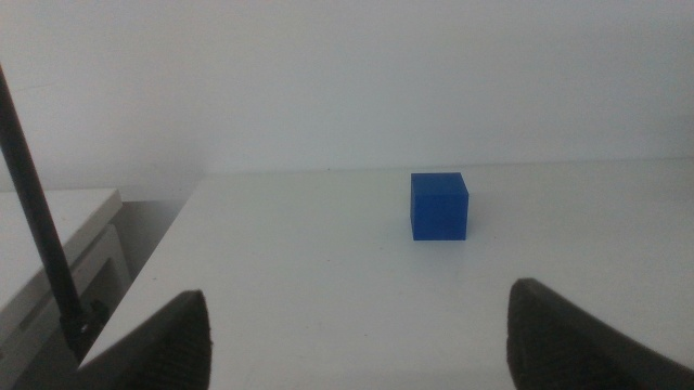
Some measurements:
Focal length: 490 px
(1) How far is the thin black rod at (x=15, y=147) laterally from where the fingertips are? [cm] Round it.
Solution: Maybe 28 centimeters left.
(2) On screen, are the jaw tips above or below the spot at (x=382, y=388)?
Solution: In the photo, the jaw tips are above the spot at (x=382, y=388).
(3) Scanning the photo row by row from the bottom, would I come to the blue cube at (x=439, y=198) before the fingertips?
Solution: No.
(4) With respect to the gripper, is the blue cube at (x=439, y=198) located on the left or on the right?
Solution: Right.
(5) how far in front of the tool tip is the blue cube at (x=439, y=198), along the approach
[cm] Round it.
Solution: 33 centimeters or so.
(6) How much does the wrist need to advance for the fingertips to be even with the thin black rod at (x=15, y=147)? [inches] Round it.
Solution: The thin black rod at (x=15, y=147): 12 inches.
